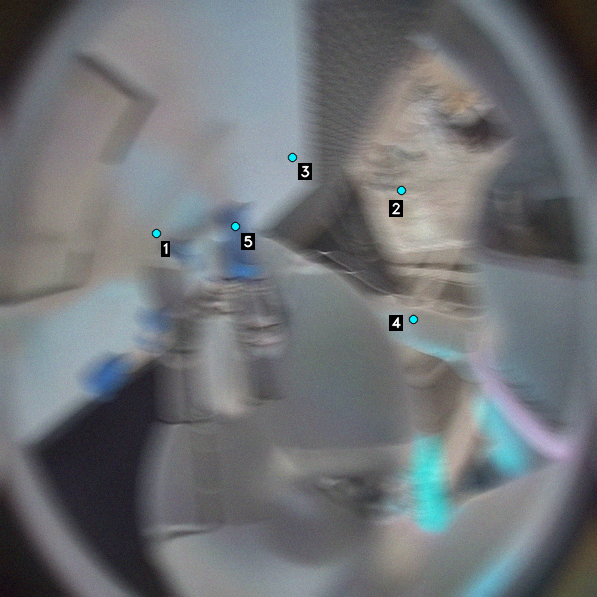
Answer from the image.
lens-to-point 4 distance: 0.382 metres
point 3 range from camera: 0.129 metres
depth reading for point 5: 0.116 metres
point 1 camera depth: 0.074 metres
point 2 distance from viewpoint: 2.645 metres
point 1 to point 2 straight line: 3.784 metres
